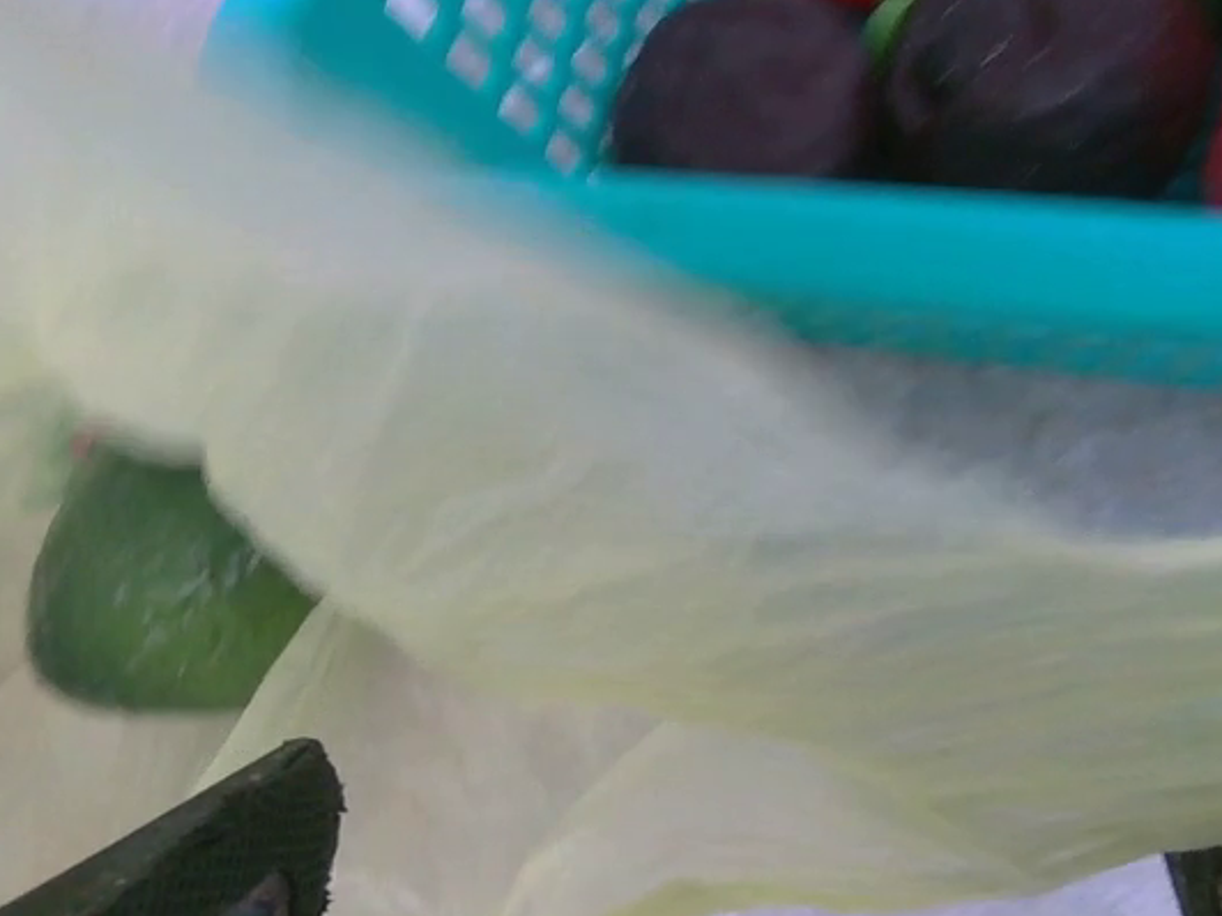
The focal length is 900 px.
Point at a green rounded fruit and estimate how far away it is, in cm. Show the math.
Location: (148, 583)
Edges: (46, 538), (277, 654)
Size in the image = √((277 − 46)² + (654 − 538)²) = 258 px
True size ≈ 5.7 cm
Distance from the camera = focal length × true size / size in the image = 900 × 5.7 / 258 = 19.9 cm
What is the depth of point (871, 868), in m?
0.167
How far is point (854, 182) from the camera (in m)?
0.165
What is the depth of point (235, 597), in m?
0.192
